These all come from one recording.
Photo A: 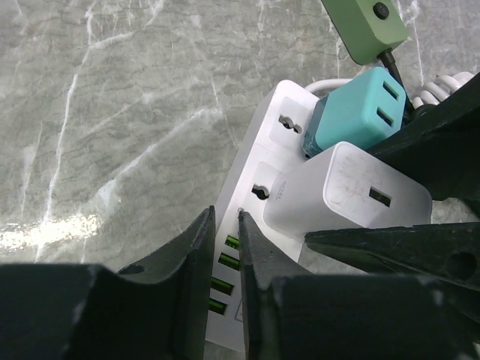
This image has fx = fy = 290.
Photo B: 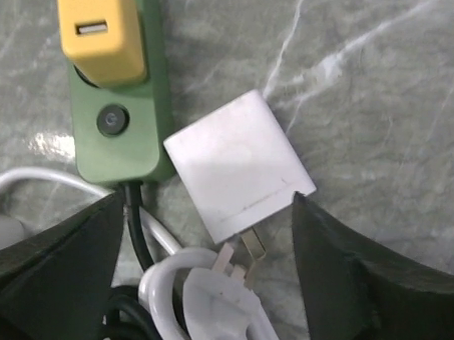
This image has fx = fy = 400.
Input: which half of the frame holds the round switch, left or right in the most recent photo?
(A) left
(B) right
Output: A
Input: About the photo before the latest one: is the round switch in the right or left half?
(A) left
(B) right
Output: B
